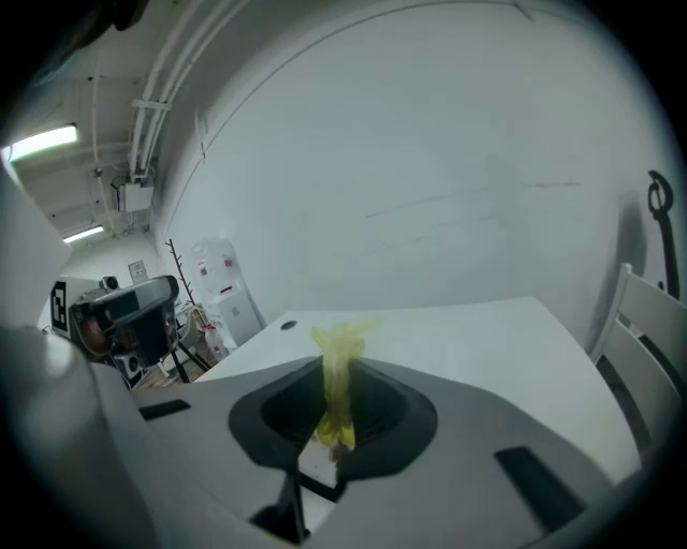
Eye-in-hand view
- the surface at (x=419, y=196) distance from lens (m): 0.567
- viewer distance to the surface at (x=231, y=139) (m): 0.850
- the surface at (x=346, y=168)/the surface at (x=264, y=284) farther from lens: surface at (x=264, y=284)
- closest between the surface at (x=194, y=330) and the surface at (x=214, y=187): surface at (x=214, y=187)
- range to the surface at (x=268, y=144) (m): 0.751
